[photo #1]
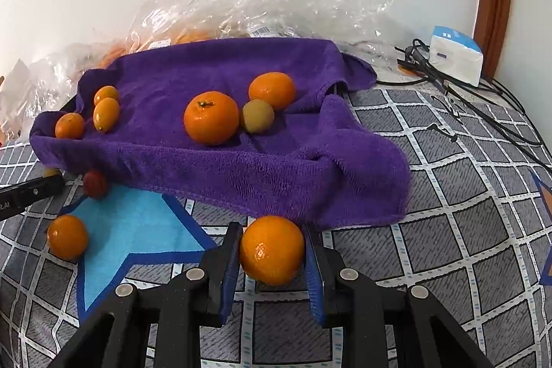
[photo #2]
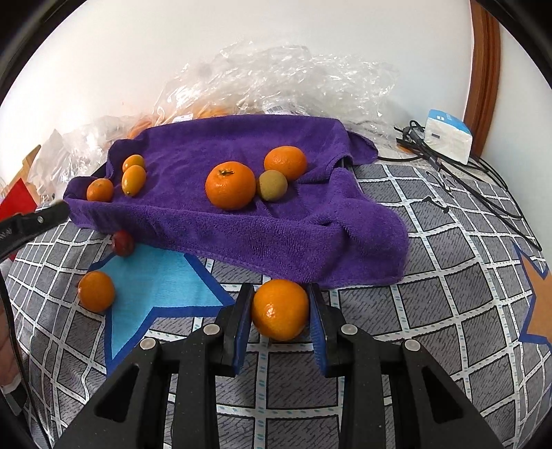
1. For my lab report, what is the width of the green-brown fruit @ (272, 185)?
2.5 centimeters.
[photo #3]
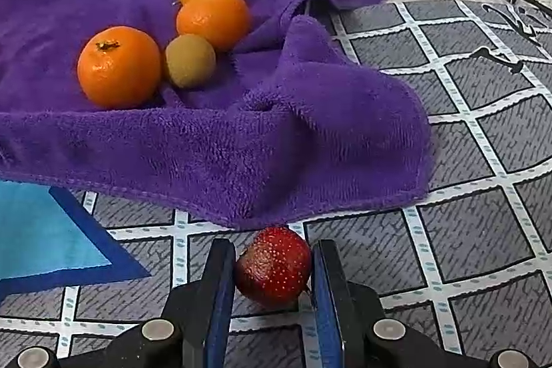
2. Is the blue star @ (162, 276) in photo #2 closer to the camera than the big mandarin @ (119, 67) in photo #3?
Yes.
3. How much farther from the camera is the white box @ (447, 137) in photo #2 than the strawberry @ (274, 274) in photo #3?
13.0 centimeters.
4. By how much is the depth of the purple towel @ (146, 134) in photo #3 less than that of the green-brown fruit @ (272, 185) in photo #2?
2.9 centimeters.
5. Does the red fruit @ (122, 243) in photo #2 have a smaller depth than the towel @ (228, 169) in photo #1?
No.
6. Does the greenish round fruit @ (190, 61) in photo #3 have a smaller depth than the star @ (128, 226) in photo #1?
No.
